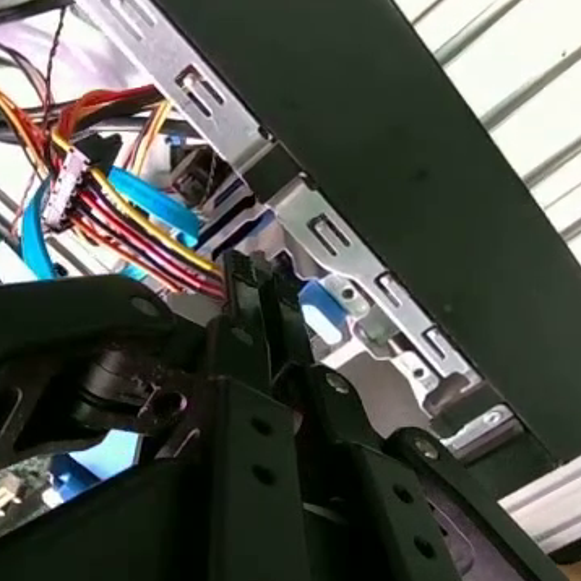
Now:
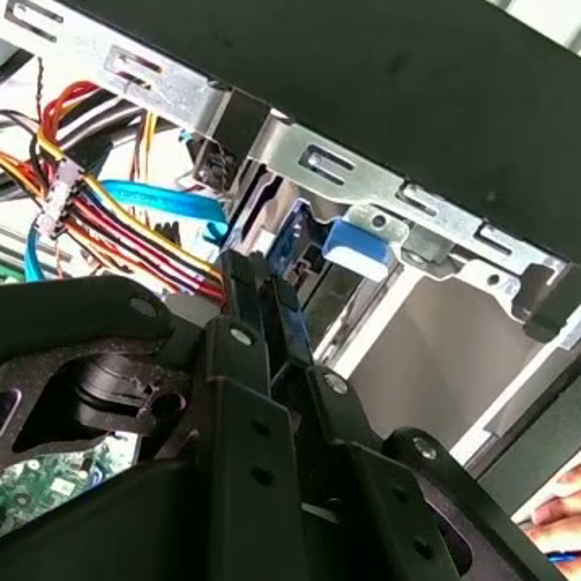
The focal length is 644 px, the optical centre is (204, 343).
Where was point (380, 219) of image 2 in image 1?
[349, 293]
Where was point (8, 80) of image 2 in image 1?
[23, 21]
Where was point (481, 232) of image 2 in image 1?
[427, 333]
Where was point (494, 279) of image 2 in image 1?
[418, 373]
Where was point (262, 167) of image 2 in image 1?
[244, 201]
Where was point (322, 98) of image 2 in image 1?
[349, 180]
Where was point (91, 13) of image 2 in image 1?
[184, 30]
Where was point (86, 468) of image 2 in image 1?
out of view
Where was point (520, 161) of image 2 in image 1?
[480, 288]
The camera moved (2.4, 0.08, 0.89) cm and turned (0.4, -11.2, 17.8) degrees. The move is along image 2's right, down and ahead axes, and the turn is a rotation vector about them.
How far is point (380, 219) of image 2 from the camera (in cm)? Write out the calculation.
In image 1: (349, 293)
Lens distortion: small
Corrected for the turn = (349, 293) rotated by (-0.4, 11.2, -17.8) degrees = (463, 230)
Disparity in x = 463 - 380 = 83 px
Pixels from centre = 463 - 204 = 259 px
Depth = (focal length · move right - pixels from centre · move ahead) / disparity = (644 · 2.4 - 259 · 0.89) / 83 = (1545.6 - 230.51) / 83 = 1315.09 / 83 = 15.8 cm
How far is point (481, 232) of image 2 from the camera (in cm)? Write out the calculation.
In image 1: (427, 333)
Lens distortion: small
Corrected for the turn = (427, 333) rotated by (-0.4, 11.2, -17.8) degrees = (563, 242)
Disparity in x = 563 - 481 = 82 px
Pixels from centre = 563 - 204 = 359 px
Depth = (focal length · move right - pixels from centre · move ahead) / disparity = (644 · 2.4 - 359 · 0.89) / 82 = (1545.6 - 319.51) / 82 = 1226.09 / 82 = 15.0 cm
